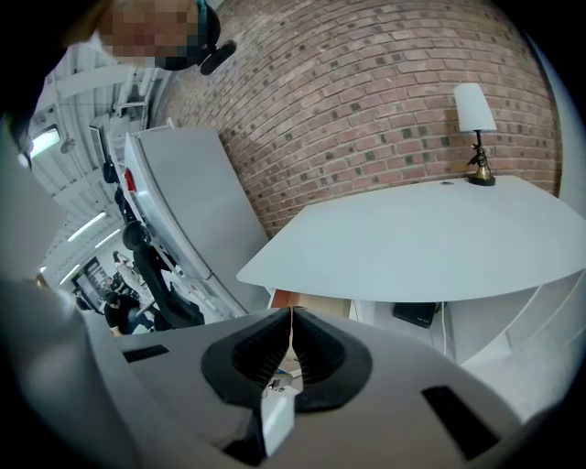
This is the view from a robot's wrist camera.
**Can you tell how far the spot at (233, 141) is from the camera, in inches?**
31.2 in

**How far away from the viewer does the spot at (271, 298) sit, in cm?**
48.1 cm

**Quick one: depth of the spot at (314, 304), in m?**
0.482 m

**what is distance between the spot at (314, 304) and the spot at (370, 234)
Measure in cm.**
32.1 cm

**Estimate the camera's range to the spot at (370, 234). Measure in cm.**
34.6 cm

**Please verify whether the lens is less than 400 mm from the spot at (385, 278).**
yes

